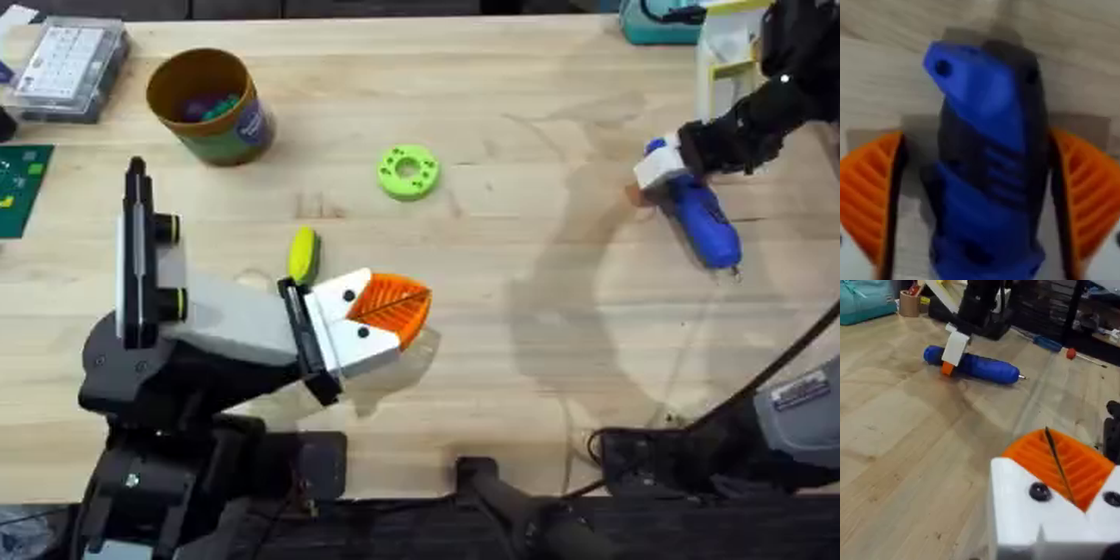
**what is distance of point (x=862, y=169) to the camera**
~7.0 inches.

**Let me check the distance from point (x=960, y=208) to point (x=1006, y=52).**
~2.9 inches.

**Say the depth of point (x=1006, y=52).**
~6.8 inches.

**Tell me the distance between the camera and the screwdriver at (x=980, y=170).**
~7.0 inches.

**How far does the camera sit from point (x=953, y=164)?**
~7.0 inches.

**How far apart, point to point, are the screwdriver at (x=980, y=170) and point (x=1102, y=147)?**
~2.5 inches.

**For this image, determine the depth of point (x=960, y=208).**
~7.2 inches.

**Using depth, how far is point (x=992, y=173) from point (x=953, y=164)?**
~0.7 inches.

